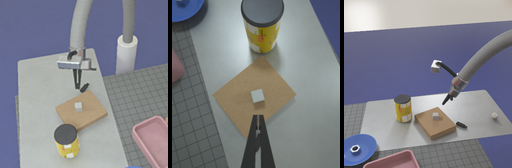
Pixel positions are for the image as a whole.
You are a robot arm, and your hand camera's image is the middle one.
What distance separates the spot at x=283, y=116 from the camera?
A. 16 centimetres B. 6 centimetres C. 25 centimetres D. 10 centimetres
C
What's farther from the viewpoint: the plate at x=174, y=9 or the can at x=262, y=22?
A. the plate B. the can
A
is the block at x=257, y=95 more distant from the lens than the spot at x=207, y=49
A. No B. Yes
A
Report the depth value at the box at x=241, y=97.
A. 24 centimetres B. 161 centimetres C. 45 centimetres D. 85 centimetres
A
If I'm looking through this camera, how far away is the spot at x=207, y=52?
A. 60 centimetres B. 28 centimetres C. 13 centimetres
B
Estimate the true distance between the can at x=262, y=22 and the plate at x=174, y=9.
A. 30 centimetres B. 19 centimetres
A
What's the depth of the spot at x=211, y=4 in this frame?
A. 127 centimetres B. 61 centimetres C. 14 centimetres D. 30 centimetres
D
